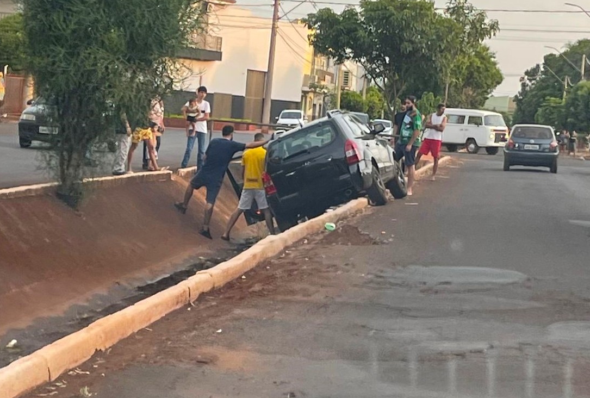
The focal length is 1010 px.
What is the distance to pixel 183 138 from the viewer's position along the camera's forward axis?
36051mm

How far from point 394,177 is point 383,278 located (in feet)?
25.7

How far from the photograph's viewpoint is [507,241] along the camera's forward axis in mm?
12887

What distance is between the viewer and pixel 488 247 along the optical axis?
1237cm

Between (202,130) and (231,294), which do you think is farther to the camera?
(202,130)

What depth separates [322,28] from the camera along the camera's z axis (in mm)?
35952

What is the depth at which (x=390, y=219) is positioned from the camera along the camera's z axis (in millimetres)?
14980

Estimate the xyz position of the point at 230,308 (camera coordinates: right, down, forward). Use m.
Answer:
(-0.57, 0.95, 8.83)

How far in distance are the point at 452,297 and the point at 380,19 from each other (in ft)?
85.9

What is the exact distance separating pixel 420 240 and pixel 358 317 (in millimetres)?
4647

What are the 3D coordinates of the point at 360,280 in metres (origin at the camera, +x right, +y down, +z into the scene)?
(0.65, 0.81, 10.05)

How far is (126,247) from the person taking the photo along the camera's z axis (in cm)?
1410

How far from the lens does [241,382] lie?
6426 millimetres

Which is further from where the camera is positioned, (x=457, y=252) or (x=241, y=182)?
(x=241, y=182)

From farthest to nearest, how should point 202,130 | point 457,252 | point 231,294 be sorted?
point 202,130
point 457,252
point 231,294

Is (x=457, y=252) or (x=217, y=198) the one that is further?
(x=217, y=198)

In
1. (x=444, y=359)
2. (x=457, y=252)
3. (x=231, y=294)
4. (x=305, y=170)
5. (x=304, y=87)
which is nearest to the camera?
(x=444, y=359)

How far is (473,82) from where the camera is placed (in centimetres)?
7781

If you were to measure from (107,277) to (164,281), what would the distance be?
91cm

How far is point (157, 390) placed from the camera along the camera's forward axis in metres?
6.24

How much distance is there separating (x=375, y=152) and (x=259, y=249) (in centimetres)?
540

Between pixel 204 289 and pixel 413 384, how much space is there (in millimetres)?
3462

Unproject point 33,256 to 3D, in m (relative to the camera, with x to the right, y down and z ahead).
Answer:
(-3.03, 0.67, 11.68)
